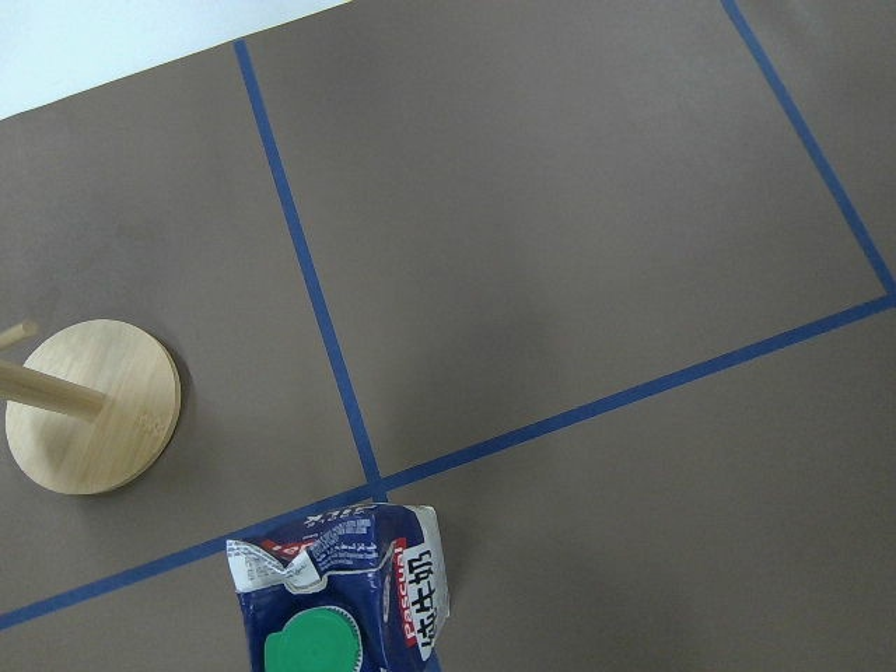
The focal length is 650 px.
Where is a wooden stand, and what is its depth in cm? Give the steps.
Pixel: (94, 395)
Opposite edges: (76, 325), (109, 488)
Size in the image = sqrt((109 - 76)**2 + (488 - 325)**2) = 166 px
True size ~ 12.6 cm
Depth = focal length * true size / size in the image = 650 * 12.6 / 166 = 49.3 cm
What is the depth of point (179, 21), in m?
0.572
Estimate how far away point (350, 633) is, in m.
0.251
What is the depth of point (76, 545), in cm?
45.8
